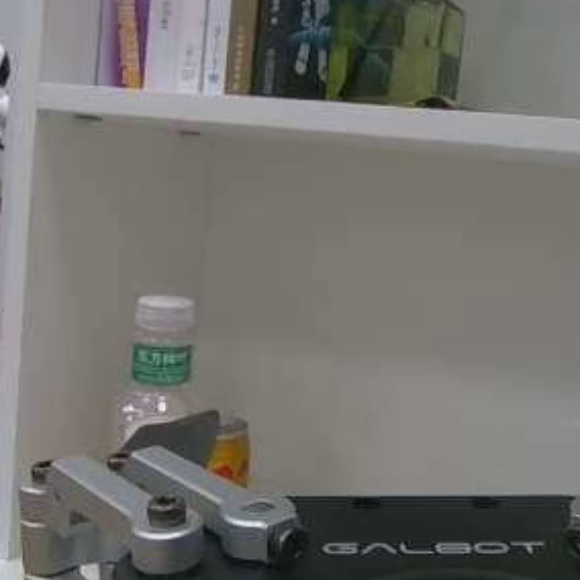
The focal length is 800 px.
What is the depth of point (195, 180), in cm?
73.7
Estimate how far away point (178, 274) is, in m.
0.730
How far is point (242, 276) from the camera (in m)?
0.757
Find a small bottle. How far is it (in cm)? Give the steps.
Location: (397, 41)
Opposite edges: (333, 26), (462, 35)
Span in the image = sqrt((462 - 333)^2 + (35 - 26)^2) = 129 px
Actual span: about 9.3 cm
Depth = focal length * actual span / span in the image = 800 * 9.3 / 129 = 57.7 cm
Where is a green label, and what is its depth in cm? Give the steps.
Location: (156, 364)
Opposite edges: (134, 364), (191, 366)
Span in the image = sqrt((191 - 134)^2 + (366 - 364)^2) = 57 px
Actual span: about 3.8 cm
Depth = focal length * actual span / span in the image = 800 * 3.8 / 57 = 53.3 cm
